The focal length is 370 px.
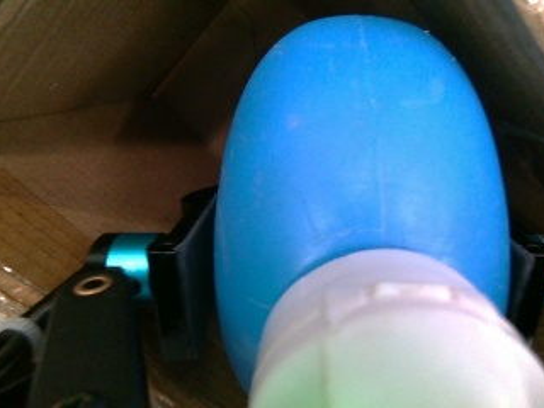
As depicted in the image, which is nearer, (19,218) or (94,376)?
(94,376)

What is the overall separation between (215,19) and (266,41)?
29 mm

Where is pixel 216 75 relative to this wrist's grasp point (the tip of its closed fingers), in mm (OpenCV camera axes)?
(-49, -79, 97)

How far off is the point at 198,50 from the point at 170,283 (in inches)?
6.48

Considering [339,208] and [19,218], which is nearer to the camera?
[339,208]

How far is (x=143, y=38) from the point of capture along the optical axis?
0.490 ft

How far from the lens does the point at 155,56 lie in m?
0.174

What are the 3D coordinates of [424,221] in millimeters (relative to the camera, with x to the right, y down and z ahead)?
(27, 3, 64)

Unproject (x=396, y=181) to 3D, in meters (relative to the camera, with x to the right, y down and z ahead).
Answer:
(0.023, -0.004, 0.065)

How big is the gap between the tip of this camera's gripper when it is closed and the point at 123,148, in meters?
0.098

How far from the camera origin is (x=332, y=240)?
0.065m

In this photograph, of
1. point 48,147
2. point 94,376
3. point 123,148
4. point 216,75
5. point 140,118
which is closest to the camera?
point 94,376

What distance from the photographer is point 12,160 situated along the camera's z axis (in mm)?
115

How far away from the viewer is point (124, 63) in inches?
6.05

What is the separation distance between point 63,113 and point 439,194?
140 millimetres

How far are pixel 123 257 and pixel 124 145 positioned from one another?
9.6cm

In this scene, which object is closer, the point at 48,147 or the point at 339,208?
the point at 339,208

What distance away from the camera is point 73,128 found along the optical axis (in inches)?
5.71

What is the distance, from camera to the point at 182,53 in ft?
0.652

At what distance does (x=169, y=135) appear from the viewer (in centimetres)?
19.6

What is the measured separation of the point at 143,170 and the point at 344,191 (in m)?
0.116

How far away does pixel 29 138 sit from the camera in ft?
0.411

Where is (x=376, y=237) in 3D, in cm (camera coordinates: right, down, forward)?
(1.8, 0.6, 6.3)

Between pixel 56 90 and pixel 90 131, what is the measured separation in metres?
0.024

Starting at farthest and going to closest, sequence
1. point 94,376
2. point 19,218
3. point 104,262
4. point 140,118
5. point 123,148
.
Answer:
point 140,118
point 123,148
point 19,218
point 104,262
point 94,376

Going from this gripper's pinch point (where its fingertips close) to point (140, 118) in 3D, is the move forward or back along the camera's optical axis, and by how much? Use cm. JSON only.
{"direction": "forward", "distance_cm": 7.4}
